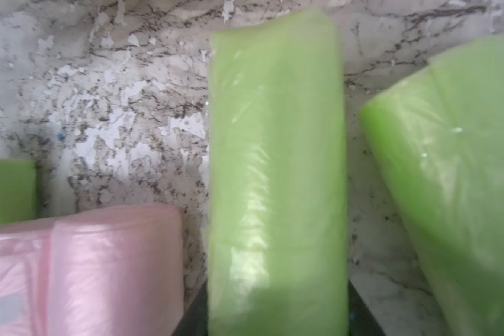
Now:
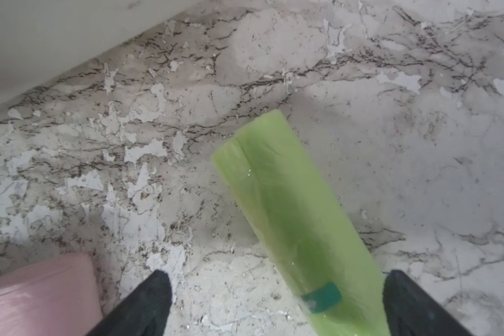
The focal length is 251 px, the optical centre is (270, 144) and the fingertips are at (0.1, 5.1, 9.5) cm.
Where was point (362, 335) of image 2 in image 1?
out of view
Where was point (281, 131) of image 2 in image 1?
out of view
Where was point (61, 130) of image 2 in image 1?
[172, 61]
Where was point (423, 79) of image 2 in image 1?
out of view
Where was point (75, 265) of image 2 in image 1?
[163, 220]
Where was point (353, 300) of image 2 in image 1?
out of view
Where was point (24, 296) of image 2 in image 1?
[104, 242]
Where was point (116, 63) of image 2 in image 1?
out of view
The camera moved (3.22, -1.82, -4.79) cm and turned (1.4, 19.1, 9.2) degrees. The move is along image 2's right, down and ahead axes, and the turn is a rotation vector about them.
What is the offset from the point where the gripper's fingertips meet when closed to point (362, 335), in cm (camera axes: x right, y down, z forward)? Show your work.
In image 1: out of view, so can't triangulate
Depth by eye ~ 12.6 cm
Right of the camera ~ 4.6 cm
Down from the camera ~ 9.0 cm
From the fingertips = (right, down, depth) - fingertips = (4.6, 9.0, 12.6) - (0.1, 5.1, 9.5) = (4.5, 3.9, 3.1) cm
Between the fingers? no
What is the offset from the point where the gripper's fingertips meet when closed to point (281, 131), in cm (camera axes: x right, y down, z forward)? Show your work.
In image 1: out of view, so can't triangulate
Depth by eye ~ 13.5 cm
Right of the camera = (x - centre x) * depth / focal length = (281 - 270) * 13.5 / 251 = 0.6 cm
Down from the camera = (y - centre y) * depth / focal length = (131 - 144) * 13.5 / 251 = -0.7 cm
From the fingertips = (right, down, depth) - fingertips = (0.6, -0.7, 13.5) - (0.1, 5.1, 9.5) = (0.5, -5.8, 4.0) cm
Between the fingers? no
